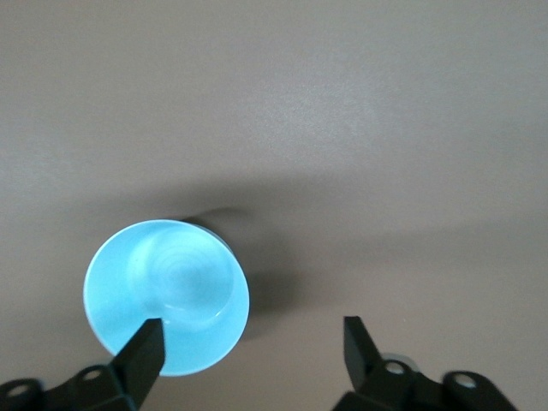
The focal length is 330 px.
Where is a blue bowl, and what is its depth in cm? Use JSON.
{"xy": [168, 270], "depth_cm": 28.0}
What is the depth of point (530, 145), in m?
0.270
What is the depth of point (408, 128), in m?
0.268
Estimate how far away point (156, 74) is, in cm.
26.3
